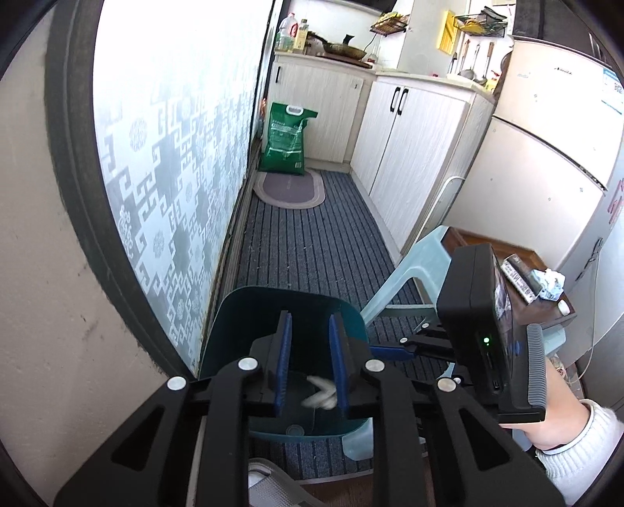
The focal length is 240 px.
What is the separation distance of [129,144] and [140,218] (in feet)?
0.221

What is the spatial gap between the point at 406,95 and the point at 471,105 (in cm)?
41.0

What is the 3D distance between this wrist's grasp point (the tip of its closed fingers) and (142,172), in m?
0.180

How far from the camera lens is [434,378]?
57.9 centimetres

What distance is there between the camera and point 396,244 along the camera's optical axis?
34.95 inches

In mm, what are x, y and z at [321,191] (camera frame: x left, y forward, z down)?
(-62, 1257, -361)

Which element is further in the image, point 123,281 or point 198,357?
point 198,357

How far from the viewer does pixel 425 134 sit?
688 millimetres

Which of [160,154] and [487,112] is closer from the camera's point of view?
[160,154]

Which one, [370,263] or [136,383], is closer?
[136,383]

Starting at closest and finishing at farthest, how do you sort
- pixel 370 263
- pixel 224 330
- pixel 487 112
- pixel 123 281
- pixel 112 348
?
pixel 112 348 < pixel 123 281 < pixel 224 330 < pixel 487 112 < pixel 370 263

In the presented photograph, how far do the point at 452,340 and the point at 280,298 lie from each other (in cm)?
30.8

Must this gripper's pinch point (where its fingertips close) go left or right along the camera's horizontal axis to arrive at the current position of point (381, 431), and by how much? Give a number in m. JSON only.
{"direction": "right", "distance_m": 0.019}

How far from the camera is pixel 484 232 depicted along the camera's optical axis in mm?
524

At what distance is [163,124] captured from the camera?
0.171 m

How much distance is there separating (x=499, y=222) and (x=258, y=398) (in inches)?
26.04

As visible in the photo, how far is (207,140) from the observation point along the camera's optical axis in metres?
0.327

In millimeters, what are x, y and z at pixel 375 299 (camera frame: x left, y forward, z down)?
(-129, 453, 81)

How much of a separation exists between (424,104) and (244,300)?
2.865 feet

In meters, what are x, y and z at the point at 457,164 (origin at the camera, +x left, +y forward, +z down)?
(-0.455, 0.593, -0.289)

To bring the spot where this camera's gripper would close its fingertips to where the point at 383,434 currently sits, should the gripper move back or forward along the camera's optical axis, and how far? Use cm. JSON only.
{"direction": "back", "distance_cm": 8.4}

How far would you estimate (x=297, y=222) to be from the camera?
100.7cm

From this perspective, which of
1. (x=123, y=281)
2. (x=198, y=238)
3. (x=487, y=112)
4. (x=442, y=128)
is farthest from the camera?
(x=442, y=128)

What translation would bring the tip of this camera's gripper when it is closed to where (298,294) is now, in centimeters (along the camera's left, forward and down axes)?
(1.7, 24.7, 2.3)

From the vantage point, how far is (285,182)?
125.0 centimetres

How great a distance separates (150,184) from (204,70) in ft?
0.626

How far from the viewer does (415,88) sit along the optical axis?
2.346 ft
